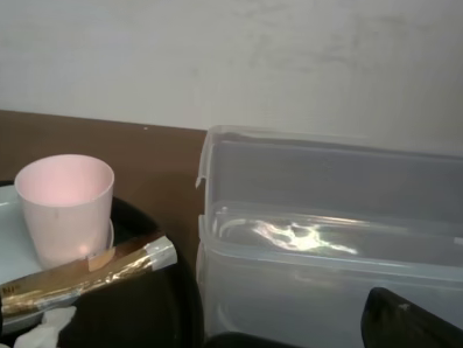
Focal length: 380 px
Question: Would the pink cup need to be nudged right or left to be horizontally centred in the image?
Answer: Right.

Question: As seen in the frame, on which horizontal side of the black tray at x=132, y=335 are the fingertips?
Answer: Right.

Question: If the goal is to close the gap to the black tray at x=132, y=335, should the gripper travel up or down in the image?
Answer: Down.

Question: Does the pink cup need to move down or up in the image so that it reaches the black tray at x=132, y=335?
Answer: Down.

